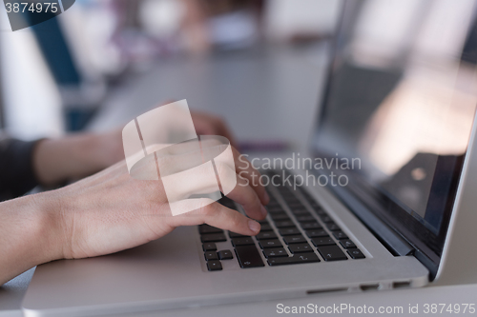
From where this photo was taken, how far away is the laptop keyboard seen at (282, 236)? Reply in plain English. -> From the lens, the laptop keyboard seen at (282, 236) is about 15.6 in away.
please estimate depth for the spot at pixel (193, 272)
Reply in plain English. -> From the lens, the spot at pixel (193, 272) is about 13.5 in away.
Does the camera see the spot at pixel (467, 112) at a greater distance than the spot at pixel (168, 168)? -> no
Please report the distance between the lens and the spot at pixel (73, 263). Reply in plain English. -> In camera coordinates, the spot at pixel (73, 263) has a depth of 14.0 in.
